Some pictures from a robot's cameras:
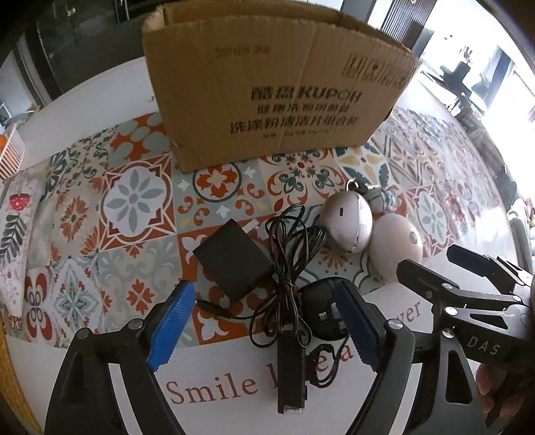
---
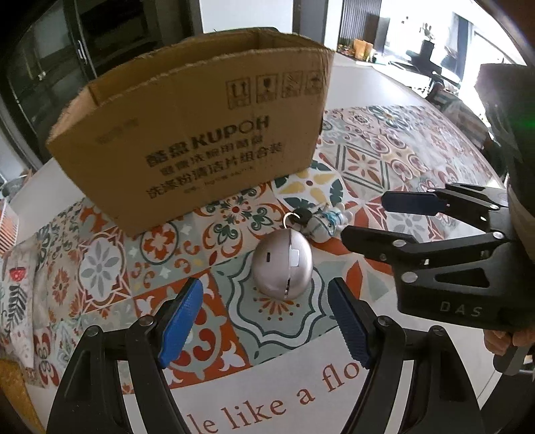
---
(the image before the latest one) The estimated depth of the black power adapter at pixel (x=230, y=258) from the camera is 146 mm.
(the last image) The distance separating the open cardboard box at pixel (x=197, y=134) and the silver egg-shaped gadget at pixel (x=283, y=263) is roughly 119 mm.
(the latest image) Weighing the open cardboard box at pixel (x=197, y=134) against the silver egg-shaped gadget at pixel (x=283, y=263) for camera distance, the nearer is the open cardboard box.
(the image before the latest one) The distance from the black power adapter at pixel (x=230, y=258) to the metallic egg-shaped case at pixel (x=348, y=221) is 103 mm.
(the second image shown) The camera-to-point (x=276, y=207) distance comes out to 218 mm.
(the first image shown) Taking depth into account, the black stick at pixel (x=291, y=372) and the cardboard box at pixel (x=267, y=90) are 207 mm apart.
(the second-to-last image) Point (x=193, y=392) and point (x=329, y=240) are 182 mm apart.
